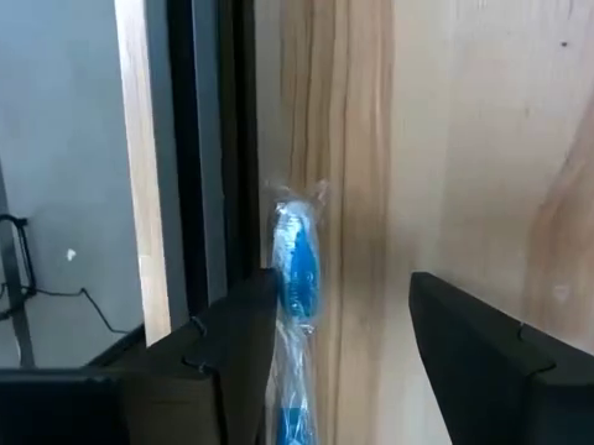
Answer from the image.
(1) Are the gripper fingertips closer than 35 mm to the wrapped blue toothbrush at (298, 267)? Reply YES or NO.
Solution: YES
